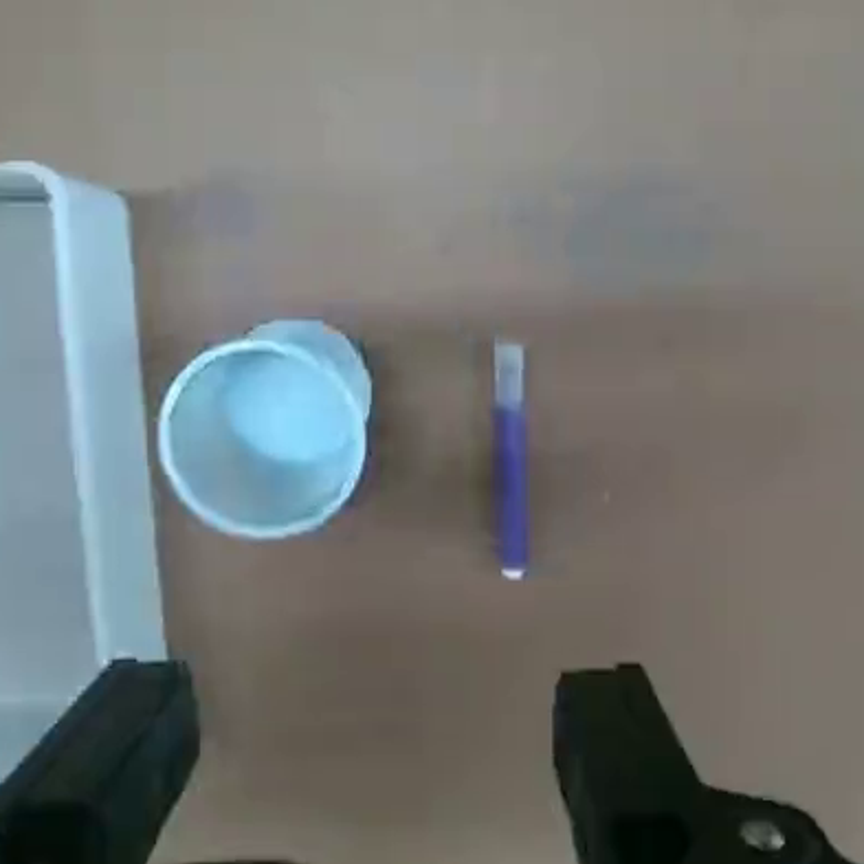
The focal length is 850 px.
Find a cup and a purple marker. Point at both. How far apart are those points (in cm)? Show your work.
Cup: pixel (264, 416), depth: about 46.5 cm
Purple marker: pixel (508, 355), depth: about 45.6 cm
Difference across the image: about 13.6 cm
Depth difference = 46.5 - 45.6 = 0.9 cm
Total distance = sqrt(difference across the image^2 + depth difference^2) = sqrt(13.6^2 + 0.9^2) = 13.6 cm
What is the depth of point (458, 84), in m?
0.43
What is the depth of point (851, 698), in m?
0.51
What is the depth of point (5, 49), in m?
0.42
